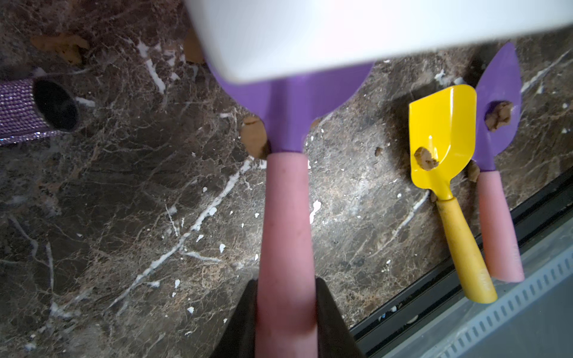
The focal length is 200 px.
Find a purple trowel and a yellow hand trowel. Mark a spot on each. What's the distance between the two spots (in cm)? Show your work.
Purple trowel: at (498, 87), depth ≈ 19.7 cm
Yellow hand trowel: at (442, 115), depth ≈ 19.2 cm
Offset across the image ≈ 6.5 cm
Depth offset = 19.7 - 19.2 = 0.5 cm
Straight-line distance = √(offset across the image² + depth offset²) = √(6.5² + 0.5²) = 6.5 cm
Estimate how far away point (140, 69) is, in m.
0.163
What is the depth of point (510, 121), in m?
0.207
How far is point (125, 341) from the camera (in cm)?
19.9
